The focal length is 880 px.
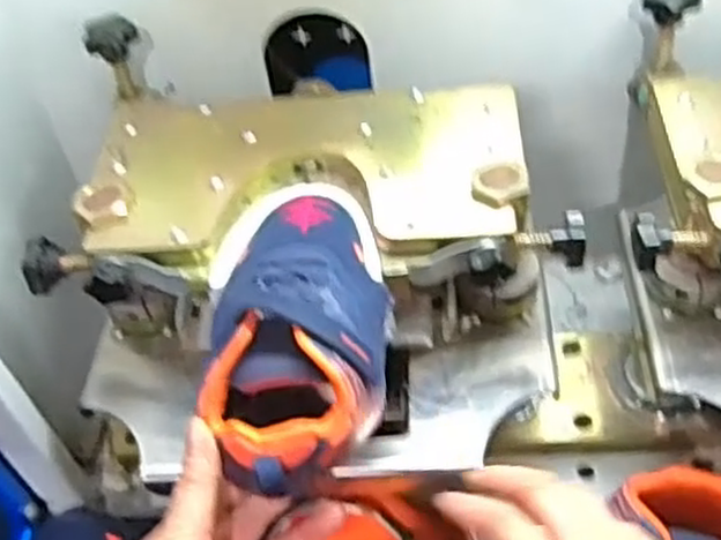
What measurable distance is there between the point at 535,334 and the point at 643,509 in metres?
0.13

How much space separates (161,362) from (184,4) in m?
0.26

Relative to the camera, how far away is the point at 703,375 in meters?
0.55

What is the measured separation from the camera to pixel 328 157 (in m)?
0.58

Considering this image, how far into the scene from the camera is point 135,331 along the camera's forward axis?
2.018 feet

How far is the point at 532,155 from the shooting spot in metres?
0.73

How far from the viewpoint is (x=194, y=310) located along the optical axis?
60.6 cm

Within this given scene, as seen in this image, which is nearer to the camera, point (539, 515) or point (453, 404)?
point (539, 515)

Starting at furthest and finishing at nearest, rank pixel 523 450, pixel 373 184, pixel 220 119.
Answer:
pixel 523 450, pixel 220 119, pixel 373 184

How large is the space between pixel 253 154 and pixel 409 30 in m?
0.16

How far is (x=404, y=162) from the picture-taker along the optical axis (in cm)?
56.3

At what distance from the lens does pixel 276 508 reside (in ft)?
1.65

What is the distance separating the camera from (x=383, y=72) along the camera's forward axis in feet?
2.15

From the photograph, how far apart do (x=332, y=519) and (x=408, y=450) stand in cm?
7.2

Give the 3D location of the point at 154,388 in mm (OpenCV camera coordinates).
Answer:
(-150, 86, 641)

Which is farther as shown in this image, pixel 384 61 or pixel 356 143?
pixel 384 61

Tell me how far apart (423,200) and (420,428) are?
0.14 metres

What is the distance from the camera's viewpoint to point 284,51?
3.168 ft

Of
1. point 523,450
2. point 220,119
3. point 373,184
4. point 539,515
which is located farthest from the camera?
point 523,450

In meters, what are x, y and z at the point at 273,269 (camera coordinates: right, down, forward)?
(-0.051, 0.000, 0.509)

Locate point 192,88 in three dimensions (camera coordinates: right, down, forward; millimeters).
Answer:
(-128, -138, 670)

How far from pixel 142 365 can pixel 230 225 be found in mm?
140

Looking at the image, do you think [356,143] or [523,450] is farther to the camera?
[523,450]
